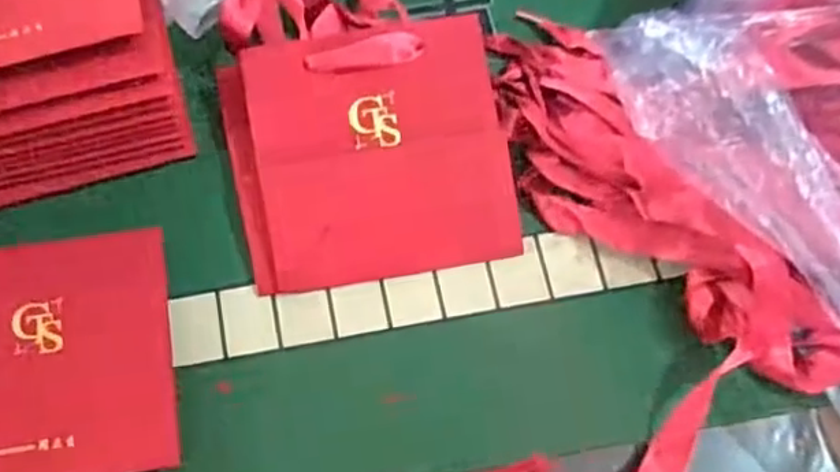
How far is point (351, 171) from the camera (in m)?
0.450
